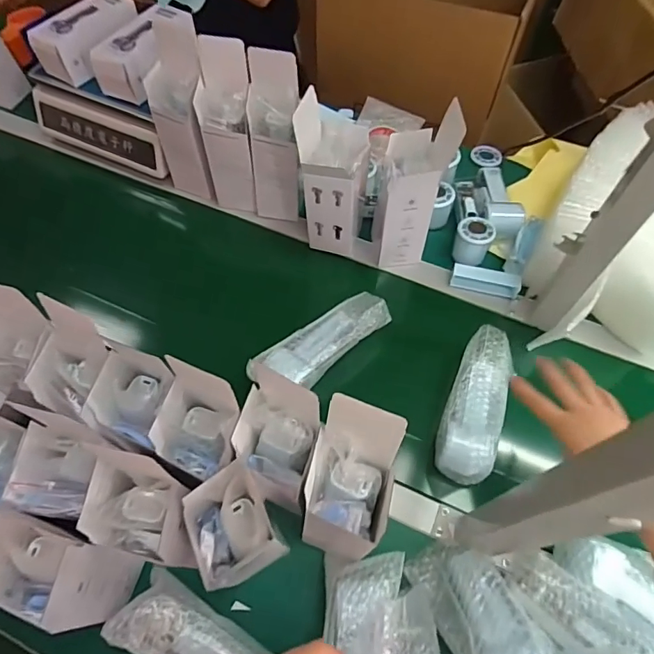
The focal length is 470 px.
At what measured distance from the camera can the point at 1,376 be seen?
1.693 feet

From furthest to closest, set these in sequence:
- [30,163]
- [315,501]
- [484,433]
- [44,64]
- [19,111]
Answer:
1. [30,163]
2. [19,111]
3. [44,64]
4. [484,433]
5. [315,501]

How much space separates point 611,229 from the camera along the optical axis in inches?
20.80

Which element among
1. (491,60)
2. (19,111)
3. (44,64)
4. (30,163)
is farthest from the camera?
(30,163)

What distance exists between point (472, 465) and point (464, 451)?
0.82 inches

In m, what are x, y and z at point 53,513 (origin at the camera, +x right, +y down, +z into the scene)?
(-0.253, 0.173, 0.429)

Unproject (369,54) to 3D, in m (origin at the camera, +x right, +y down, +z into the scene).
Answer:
(0.087, -0.555, 0.972)

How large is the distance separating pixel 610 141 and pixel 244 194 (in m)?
0.556

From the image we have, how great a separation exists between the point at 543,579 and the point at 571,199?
19.30 inches

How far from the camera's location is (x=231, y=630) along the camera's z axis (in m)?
0.481

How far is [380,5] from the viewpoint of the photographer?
3.025 ft

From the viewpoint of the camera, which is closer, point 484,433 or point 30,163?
point 484,433

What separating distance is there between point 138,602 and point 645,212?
0.665 m

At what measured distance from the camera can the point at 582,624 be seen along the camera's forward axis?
1.583 ft

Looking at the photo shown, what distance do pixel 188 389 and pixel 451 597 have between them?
1.179 feet

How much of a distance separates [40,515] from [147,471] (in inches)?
3.97

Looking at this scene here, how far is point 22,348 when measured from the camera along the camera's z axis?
51.2cm

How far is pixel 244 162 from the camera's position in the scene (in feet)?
2.371

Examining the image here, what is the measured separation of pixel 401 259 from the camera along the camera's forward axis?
74.3cm

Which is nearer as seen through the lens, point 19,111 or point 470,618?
point 470,618

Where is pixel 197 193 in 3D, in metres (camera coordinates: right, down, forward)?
(-0.227, -0.235, 0.831)

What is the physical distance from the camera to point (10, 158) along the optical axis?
42.64 inches

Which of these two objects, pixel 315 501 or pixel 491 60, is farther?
pixel 491 60
